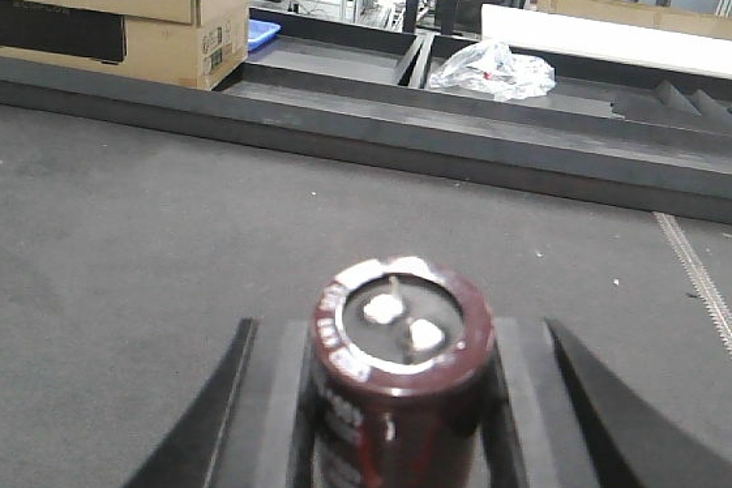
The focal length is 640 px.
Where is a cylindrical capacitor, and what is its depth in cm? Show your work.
Pixel: (403, 338)
Endpoints: (317, 390), (483, 390)
Apparent span = 483 - 317 = 166 px
True span ≈ 2.6 cm
Distance from the camera = focal length × true span / apparent span = 640 × 2.6 / 166 = 10.0 cm
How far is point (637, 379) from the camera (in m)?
0.624
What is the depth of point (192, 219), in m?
0.779
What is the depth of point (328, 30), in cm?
191.0
